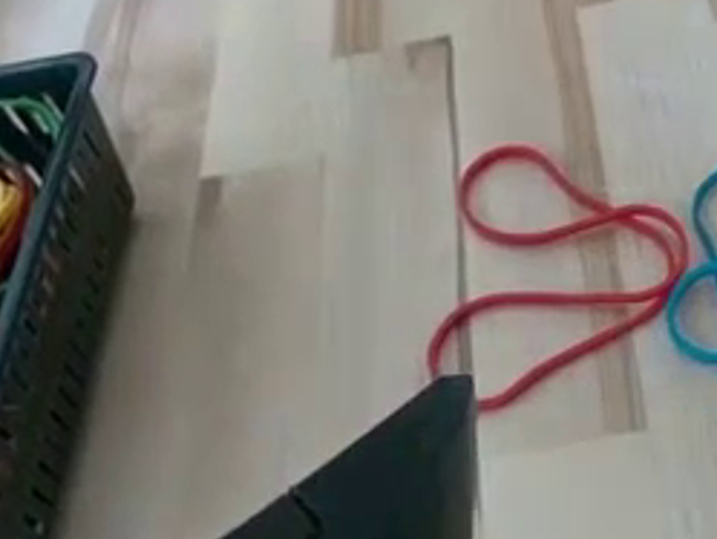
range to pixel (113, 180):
12 inches
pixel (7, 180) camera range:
12 inches
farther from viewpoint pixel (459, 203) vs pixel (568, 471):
Pixel (459, 203)
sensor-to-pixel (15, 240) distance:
11 inches
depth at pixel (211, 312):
11 inches
